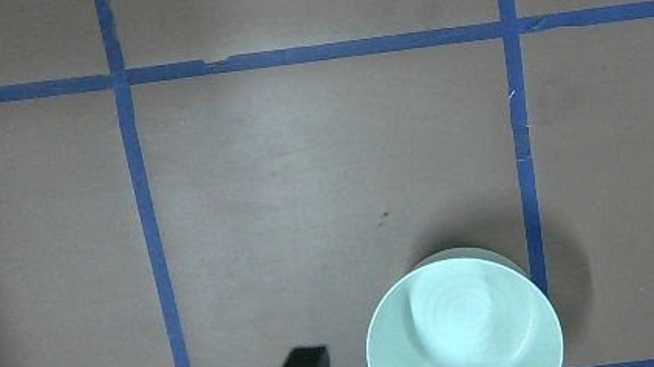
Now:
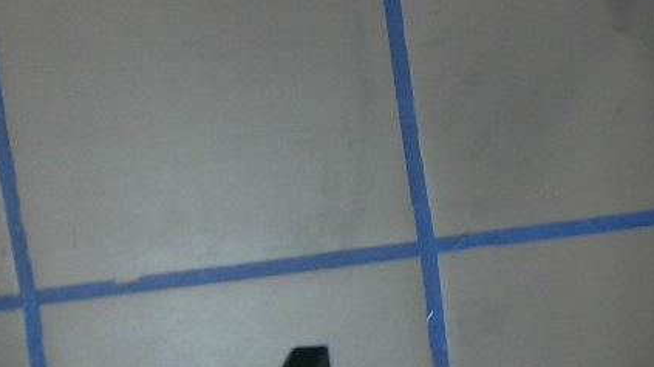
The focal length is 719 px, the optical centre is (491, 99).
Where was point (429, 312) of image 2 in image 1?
[510, 90]
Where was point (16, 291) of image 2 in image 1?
[106, 71]
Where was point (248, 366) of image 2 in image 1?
[334, 144]
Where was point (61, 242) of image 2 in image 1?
[149, 22]
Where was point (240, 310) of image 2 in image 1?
[326, 89]
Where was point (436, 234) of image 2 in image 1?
[519, 14]
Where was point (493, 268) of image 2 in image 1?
[573, 49]
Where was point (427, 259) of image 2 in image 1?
[509, 39]
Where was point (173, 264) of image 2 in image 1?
[261, 43]
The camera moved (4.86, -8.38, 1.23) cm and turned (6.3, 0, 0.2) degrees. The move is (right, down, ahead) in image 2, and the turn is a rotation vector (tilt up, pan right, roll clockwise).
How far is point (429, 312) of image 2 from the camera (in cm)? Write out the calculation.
In image 1: (510, 90)
Lens distortion: small
With the camera's turn undone = (510, 90) rotated by (-6.3, 0, -0.2) degrees = (510, 169)
Parallax in y = 169 − 312 = -143 px
Pixels from centre = 169 − 99 = 70 px
Depth = (focal length × move down − pixels from centre × move ahead) ÷ parallax = (719 × (-8.38) − 70 × 1.23) ÷ (-143) = (-6025.22 − 86.1) ÷ (-143) = -6111.32 ÷ (-143) = 42.7 cm
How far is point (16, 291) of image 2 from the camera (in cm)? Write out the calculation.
In image 1: (106, 71)
Lens distortion: small
With the camera's turn undone = (106, 71) rotated by (-6.3, 0, -0.2) degrees = (105, 152)
Parallax in y = 152 − 291 = -139 px
Pixels from centre = 152 − 99 = 53 px
Depth = (focal length × move down − pixels from centre × move ahead) ÷ parallax = (719 × (-8.38) − 53 × 1.23) ÷ (-139) = (-6025.22 − 65.19) ÷ (-139) = -6090.41 ÷ (-139) = 43.8 cm
